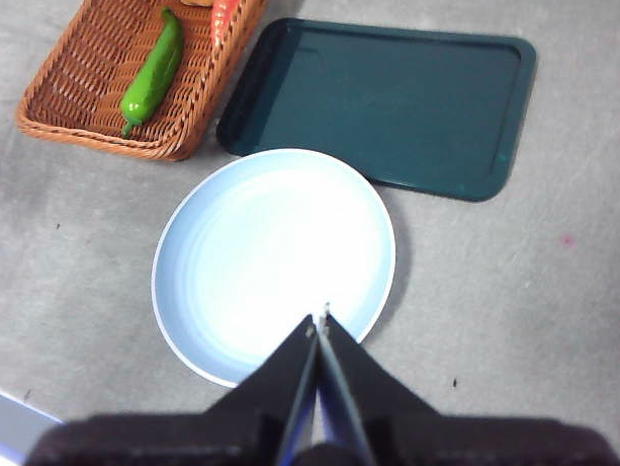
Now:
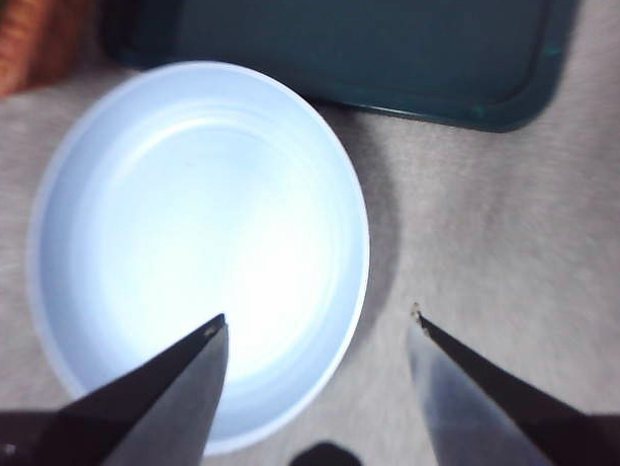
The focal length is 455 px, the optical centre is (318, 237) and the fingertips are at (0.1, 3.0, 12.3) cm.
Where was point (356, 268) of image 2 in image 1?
[385, 269]
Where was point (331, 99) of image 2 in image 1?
[369, 177]
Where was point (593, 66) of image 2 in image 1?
[528, 168]
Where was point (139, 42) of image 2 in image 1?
[244, 138]
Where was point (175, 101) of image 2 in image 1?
[267, 171]
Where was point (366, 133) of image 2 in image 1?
[391, 199]
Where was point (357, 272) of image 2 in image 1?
[386, 273]
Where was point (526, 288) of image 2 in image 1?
[492, 291]
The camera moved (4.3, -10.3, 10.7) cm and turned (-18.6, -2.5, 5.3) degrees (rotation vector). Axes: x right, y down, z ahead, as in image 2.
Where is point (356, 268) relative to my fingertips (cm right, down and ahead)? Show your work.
Same point in image 1: (385, 269)
Lens distortion: small
Corrected for the turn = (385, 269) rotated by (18.6, 2.5, -5.3) degrees = (404, 111)
Parallax in y = 111 - 268 = -157 px
Pixels from centre = 111 - 237 = -126 px
Depth = (focal length * move down - pixels from centre * move ahead) / parallax = (455 * (-10.3) - (-126) * 10.7) / (-157) = (-4686.5 - (-1348.2)) / (-157) = -3338.3 / (-157) = 21.3 cm
Right of the camera = (x - centre x) * depth / focal length = (356 - 318) * 21.3 / 455 = 1.8 cm
Down from the camera = (y - centre y) * depth / focal length = (268 - 237) * 21.3 / 455 = 1.5 cm
From the fingertips = (right, down, depth) - fingertips = (1.8, 1.5, 21.3) - (0.1, 3.0, 12.3) = (1.7, -1.5, 9.0) cm
Is that point where the fingertips would close? no
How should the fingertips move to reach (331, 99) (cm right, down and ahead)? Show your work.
Same point in image 1: (369, 177)
Lens distortion: small
Corrected for the turn = (369, 177) rotated by (18.6, 2.5, -5.3) degrees = (382, 7)
Parallax in y = 7 - 99 = -92 px
Pixels from centre = 7 - 237 = -230 px
Depth = (focal length * move down - pixels from centre * move ahead) / parallax = (455 * (-10.3) - (-230) * 10.7) / (-92) = (-4686.5 - (-2461)) / (-92) = -2225.5 / (-92) = 24.2 cm
Right of the camera = (x - centre x) * depth / focal length = (331 - 318) * 24.2 / 455 = 0.7 cm
Down from the camera = (y - centre y) * depth / focal length = (99 - 237) * 24.2 / 455 = -7.3 cm
From the fingertips = (right, down, depth) - fingertips = (0.7, -7.3, 24.2) - (0.1, 3.0, 12.3) = (0.6, -10.3, 11.9) cm
Is that point where the fingertips would close? no
